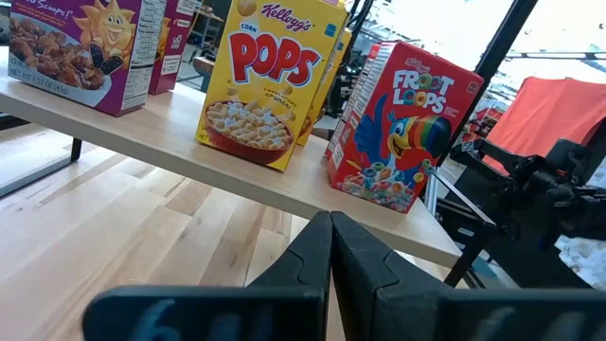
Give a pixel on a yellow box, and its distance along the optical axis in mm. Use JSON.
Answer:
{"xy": [268, 82], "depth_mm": 217}

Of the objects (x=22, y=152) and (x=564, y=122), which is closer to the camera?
(x=22, y=152)

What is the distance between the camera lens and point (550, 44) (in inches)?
157.31

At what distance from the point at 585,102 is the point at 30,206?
3.531m

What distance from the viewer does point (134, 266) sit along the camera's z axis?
0.295 meters

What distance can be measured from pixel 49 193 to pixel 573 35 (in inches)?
204.32

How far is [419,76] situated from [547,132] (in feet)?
10.815

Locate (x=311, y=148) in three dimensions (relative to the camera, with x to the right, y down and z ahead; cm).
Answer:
(0.7, -2.7, 33.8)

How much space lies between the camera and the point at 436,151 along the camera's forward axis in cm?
23.8

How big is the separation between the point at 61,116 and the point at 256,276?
0.781 ft

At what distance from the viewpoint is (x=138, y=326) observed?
0.036 meters

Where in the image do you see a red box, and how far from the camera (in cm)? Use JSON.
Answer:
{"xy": [402, 128], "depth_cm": 23.3}

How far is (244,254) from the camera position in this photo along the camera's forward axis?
37.3 centimetres

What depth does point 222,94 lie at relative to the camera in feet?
0.720

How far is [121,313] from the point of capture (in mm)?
35

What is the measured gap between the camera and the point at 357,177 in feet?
0.832

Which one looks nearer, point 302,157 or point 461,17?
point 302,157

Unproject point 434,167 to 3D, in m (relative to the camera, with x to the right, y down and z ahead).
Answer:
(0.103, -0.005, 0.245)

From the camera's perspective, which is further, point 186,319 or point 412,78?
point 412,78
